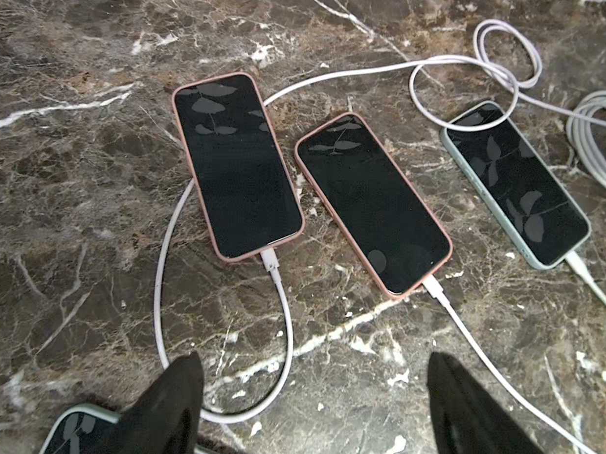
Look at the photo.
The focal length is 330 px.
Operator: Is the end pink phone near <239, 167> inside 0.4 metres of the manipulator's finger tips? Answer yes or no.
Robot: yes
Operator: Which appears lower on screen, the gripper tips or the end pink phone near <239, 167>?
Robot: the gripper tips
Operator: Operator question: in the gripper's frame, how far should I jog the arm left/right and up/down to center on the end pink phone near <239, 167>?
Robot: left: 0.061 metres / down: 0.023 metres
